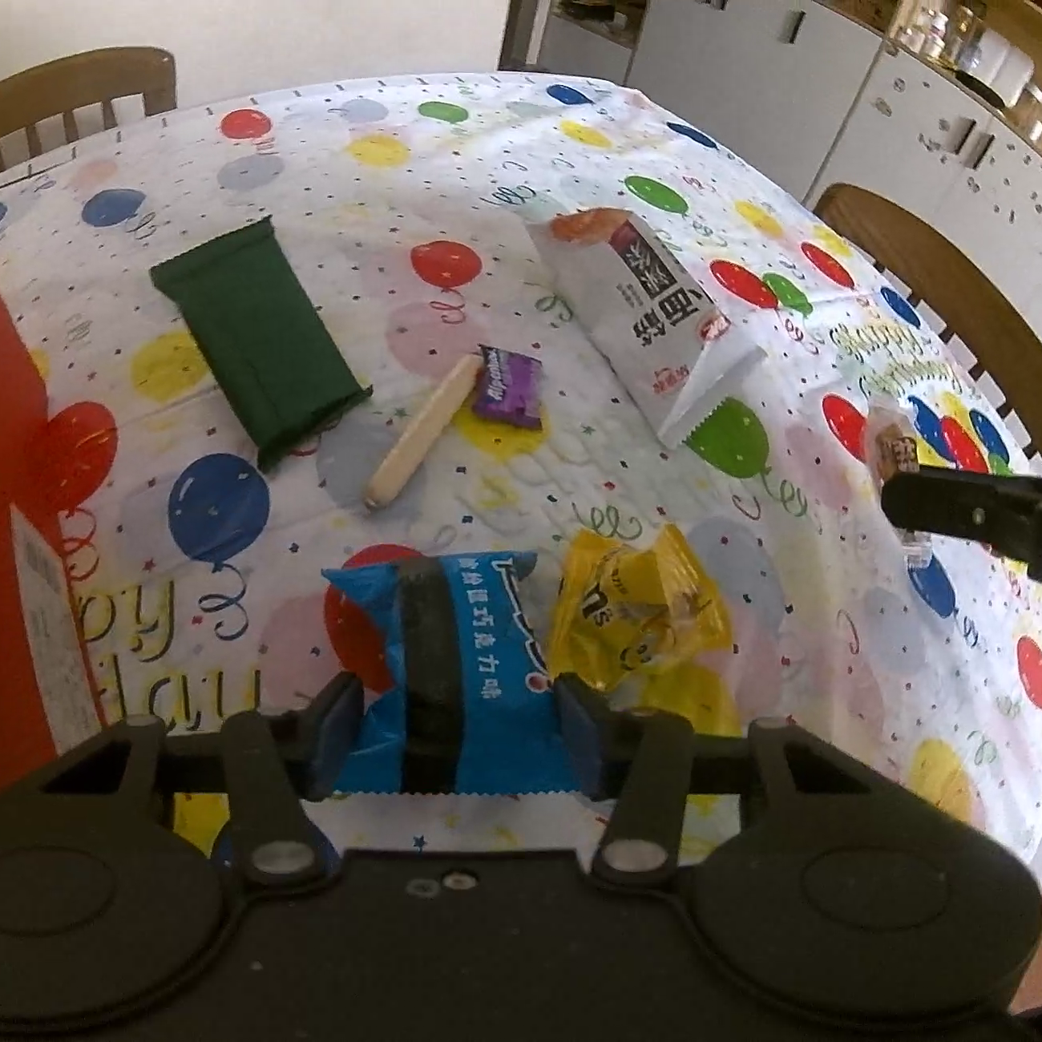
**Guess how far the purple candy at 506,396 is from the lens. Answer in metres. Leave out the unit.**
0.229

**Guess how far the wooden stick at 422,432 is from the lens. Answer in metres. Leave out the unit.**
0.213

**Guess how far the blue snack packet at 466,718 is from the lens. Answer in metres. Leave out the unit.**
0.132

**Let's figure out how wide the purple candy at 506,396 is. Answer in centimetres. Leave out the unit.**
2.5

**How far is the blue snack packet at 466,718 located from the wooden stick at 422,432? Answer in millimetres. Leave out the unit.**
115

